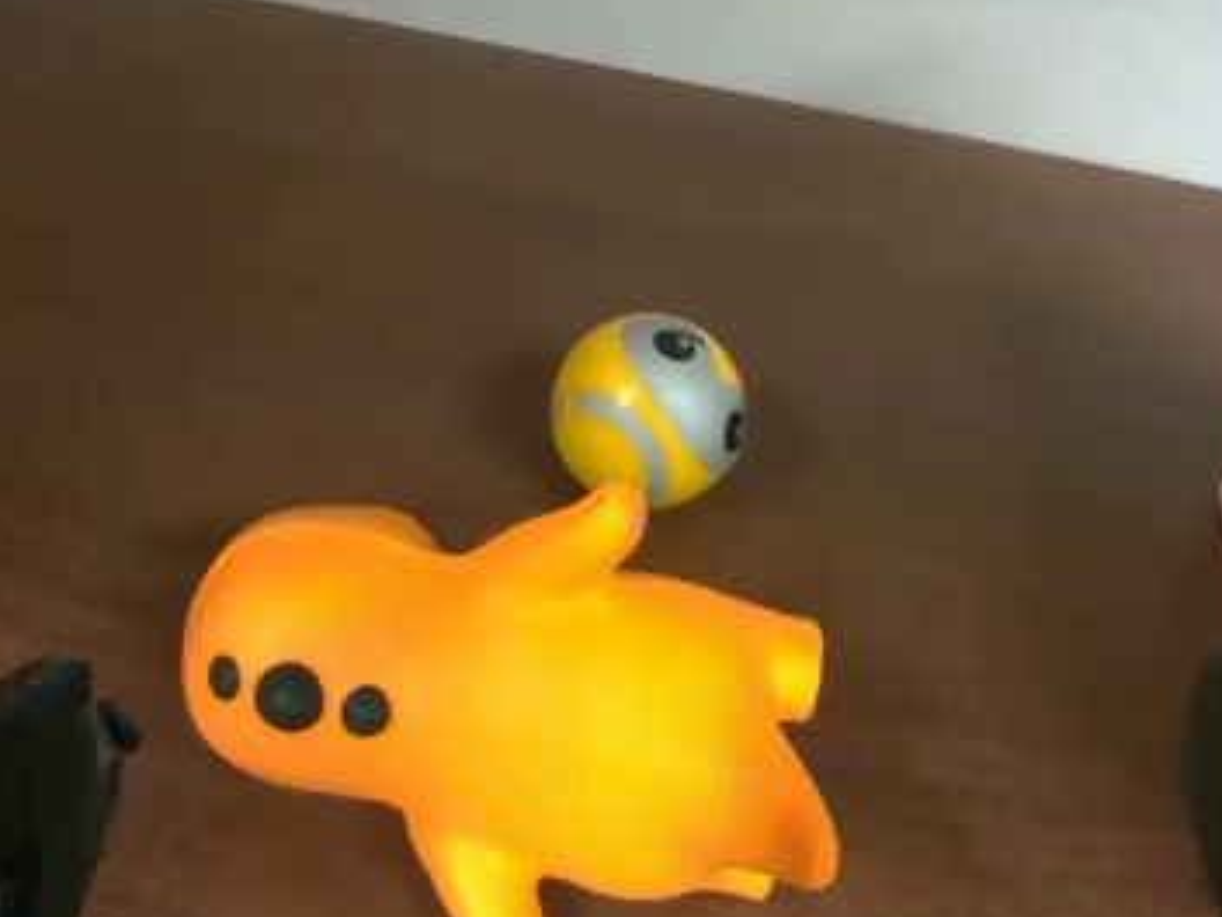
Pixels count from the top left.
(1) Based on the image, is the ball less than 2.8 centimeters across?
Solution: no
(2) Which 3D move takes the ball at [647, 390] to the orange toy animal at [525, 692], stated as camera left/right, up/down and forward/back distances?
Solution: left: 2.2 centimeters; down: 5.1 centimeters; back: 9.2 centimeters
